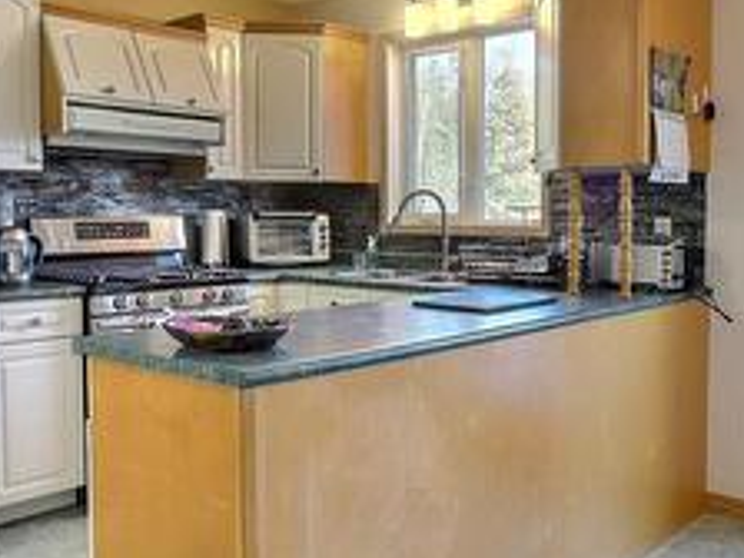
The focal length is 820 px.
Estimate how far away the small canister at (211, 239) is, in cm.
438.3
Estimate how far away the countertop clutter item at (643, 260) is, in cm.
320.3
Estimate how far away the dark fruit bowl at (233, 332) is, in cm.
176.3
